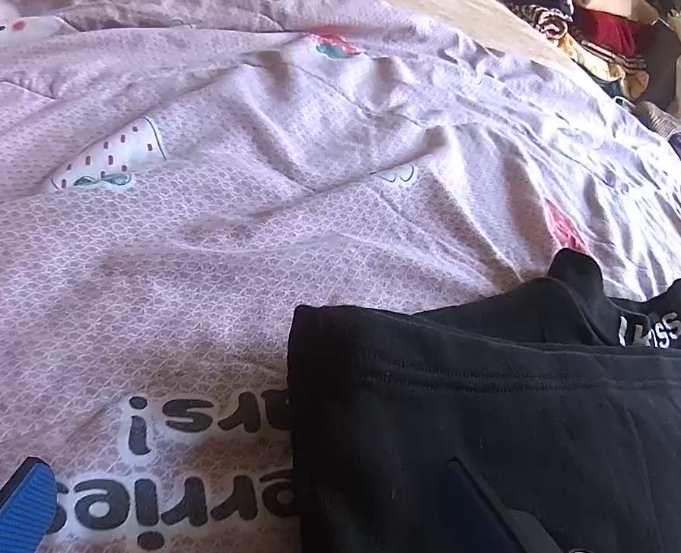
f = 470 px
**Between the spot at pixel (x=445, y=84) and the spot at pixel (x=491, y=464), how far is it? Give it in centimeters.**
approximately 38 centimeters

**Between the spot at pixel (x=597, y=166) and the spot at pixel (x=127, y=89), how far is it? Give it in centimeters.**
approximately 45 centimeters

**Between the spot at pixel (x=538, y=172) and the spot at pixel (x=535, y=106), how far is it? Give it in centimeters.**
approximately 18 centimeters

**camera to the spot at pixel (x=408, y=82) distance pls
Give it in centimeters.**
approximately 39 centimeters

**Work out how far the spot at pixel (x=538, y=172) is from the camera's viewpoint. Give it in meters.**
approximately 0.36 meters

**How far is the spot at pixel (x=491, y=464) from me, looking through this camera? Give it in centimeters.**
approximately 15 centimeters

